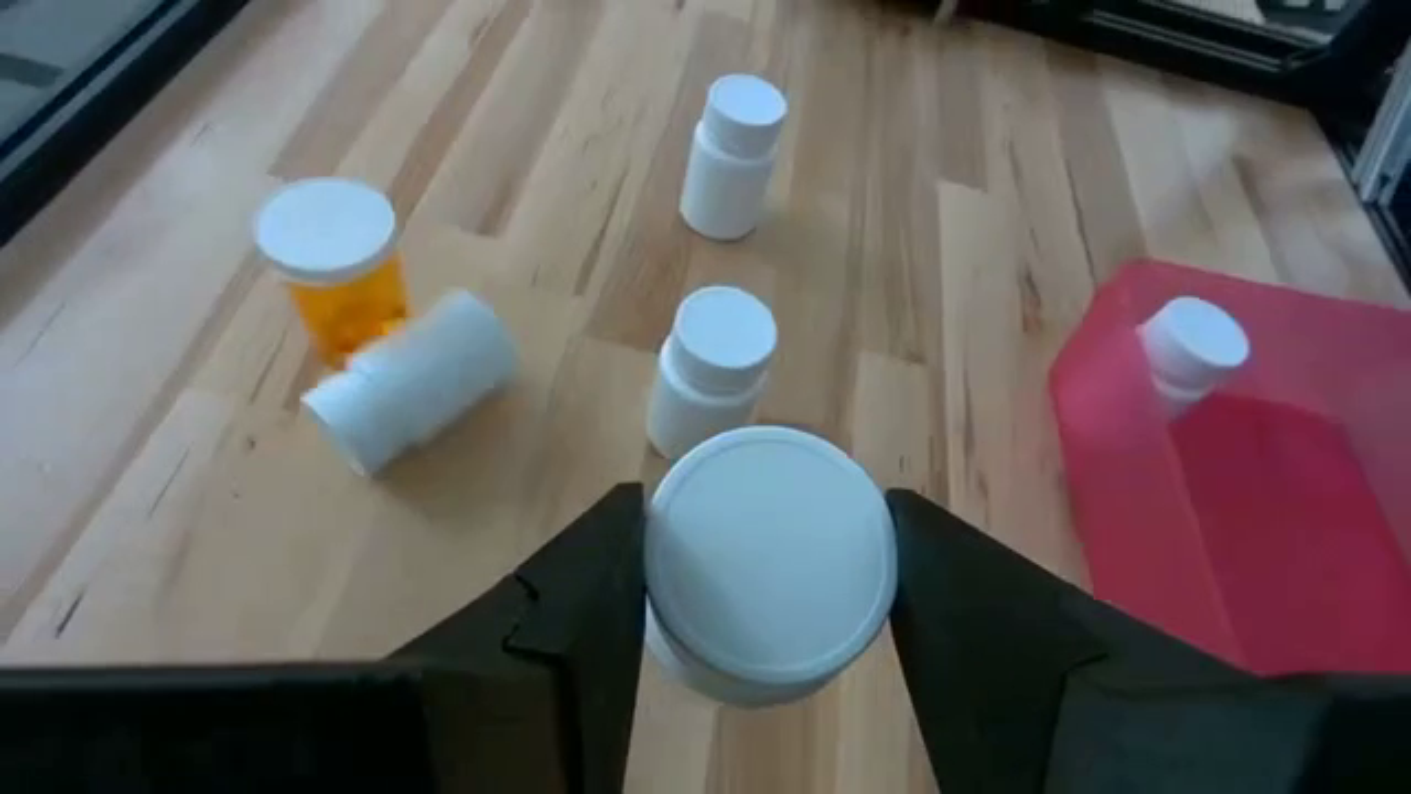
1. Does the white bottle located at 746,106 fit in 2cm of space side to side? Yes or no?
no
2. What is the real-world size of the white bottle located at 746,106 at its longest?
7.7cm
3. Estimate the camera's range to the round white cap located at 772,543.
9.6cm
